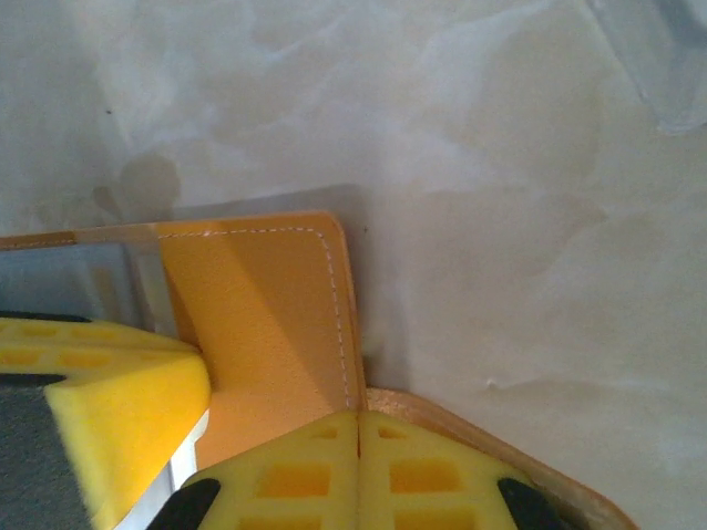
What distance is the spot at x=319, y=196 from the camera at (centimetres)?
around 9 cm

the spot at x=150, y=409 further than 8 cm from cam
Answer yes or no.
yes

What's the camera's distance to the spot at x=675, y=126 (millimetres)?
around 63 mm

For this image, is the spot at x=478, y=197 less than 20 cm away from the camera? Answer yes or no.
yes

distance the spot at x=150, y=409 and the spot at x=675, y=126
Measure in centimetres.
around 11 cm

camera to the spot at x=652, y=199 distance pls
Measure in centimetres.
around 7 cm

